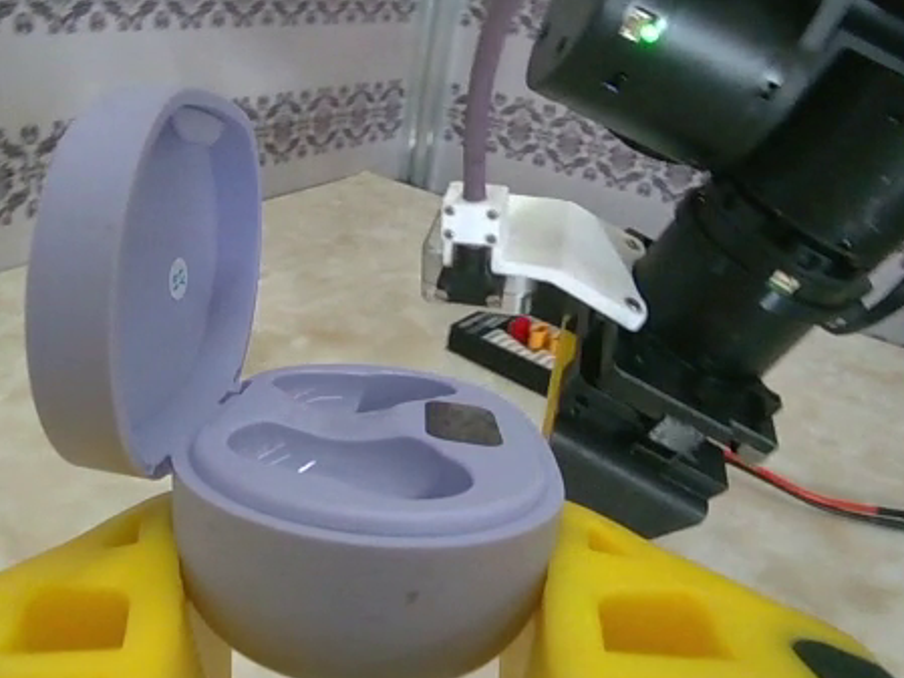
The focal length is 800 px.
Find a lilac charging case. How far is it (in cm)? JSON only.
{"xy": [367, 510], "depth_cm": 6.5}
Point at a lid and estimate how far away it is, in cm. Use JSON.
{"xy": [149, 226], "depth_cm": 9.1}
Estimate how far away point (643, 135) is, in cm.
22.3
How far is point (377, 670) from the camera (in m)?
0.07
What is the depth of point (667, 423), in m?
0.26
